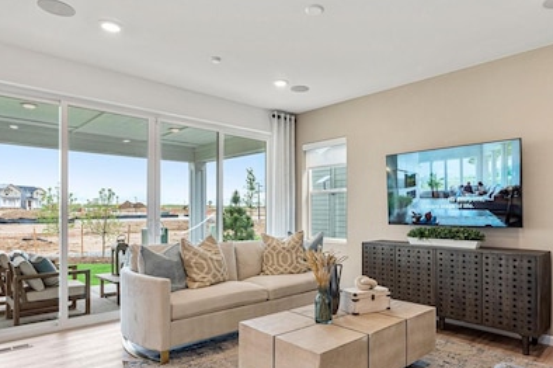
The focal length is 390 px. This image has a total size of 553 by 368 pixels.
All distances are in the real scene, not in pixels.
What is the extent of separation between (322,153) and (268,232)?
139 centimetres

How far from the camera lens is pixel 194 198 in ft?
16.8

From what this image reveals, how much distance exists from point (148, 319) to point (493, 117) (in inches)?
144

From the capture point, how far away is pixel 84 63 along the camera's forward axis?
4274 millimetres

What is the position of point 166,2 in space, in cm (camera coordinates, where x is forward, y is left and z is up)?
(294, 74, 126)

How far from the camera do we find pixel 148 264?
352 centimetres

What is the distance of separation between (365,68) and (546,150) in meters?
1.91

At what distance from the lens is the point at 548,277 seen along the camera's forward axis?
10.0 ft

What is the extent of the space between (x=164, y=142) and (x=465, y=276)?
372 cm

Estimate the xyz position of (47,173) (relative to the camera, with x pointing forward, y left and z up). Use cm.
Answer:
(423, 227, 8)

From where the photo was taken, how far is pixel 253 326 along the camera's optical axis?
8.18ft

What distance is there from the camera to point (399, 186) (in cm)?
435

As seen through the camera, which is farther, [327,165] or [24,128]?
[327,165]

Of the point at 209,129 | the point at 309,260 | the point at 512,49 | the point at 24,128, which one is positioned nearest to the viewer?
the point at 309,260

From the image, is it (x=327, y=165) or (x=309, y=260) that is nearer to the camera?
(x=309, y=260)

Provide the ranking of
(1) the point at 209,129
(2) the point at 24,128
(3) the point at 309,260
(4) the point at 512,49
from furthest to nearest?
(1) the point at 209,129, (2) the point at 24,128, (4) the point at 512,49, (3) the point at 309,260

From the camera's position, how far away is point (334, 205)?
17.8 feet

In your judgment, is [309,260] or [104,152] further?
[104,152]

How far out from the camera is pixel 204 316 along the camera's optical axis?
10.9 ft

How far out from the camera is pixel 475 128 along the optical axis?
12.5 ft

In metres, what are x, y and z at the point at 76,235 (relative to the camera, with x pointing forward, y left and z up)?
(4.29, 2.05, -0.56)

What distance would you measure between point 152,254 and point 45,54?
2184mm

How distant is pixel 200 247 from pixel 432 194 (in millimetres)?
2500
